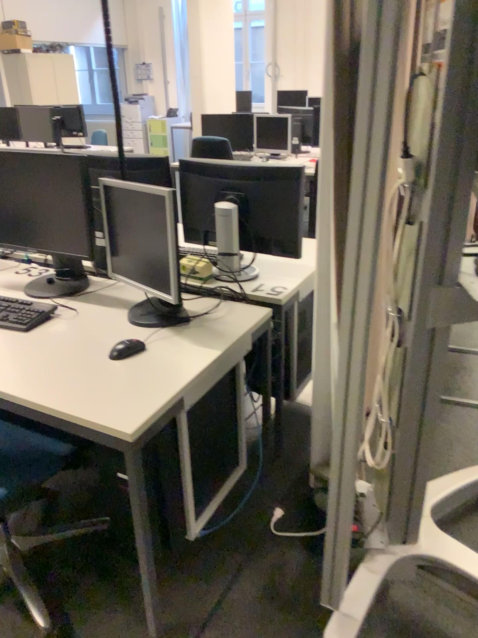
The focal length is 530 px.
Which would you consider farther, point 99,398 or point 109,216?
point 109,216

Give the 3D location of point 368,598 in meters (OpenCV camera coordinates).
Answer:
(0.35, 0.76, 1.41)

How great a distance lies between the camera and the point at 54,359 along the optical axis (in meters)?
1.56

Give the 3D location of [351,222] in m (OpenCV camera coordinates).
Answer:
(0.21, -0.17, 0.98)

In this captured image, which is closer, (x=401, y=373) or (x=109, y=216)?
(x=401, y=373)

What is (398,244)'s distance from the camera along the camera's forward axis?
124 centimetres

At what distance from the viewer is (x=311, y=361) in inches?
75.2

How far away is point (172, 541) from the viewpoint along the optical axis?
1.71m

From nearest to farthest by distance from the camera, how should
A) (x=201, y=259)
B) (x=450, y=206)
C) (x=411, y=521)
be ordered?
(x=450, y=206) → (x=411, y=521) → (x=201, y=259)

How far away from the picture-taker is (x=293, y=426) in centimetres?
222

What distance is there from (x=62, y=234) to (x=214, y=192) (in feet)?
2.00

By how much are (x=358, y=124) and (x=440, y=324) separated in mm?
551

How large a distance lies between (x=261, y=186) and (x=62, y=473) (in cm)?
122

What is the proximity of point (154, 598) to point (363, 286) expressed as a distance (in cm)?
122

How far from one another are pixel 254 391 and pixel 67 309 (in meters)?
0.75

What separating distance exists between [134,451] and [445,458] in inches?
55.0

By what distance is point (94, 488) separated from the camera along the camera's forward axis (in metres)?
2.08

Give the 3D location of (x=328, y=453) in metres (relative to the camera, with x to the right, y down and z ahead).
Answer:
(0.33, 0.51, 1.89)

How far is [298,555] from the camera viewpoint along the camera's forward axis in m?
1.77

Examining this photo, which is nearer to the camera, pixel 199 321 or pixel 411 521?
pixel 411 521

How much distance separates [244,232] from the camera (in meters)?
2.11

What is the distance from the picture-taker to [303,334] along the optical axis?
2270 mm

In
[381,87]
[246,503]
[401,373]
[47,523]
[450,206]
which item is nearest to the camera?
[381,87]
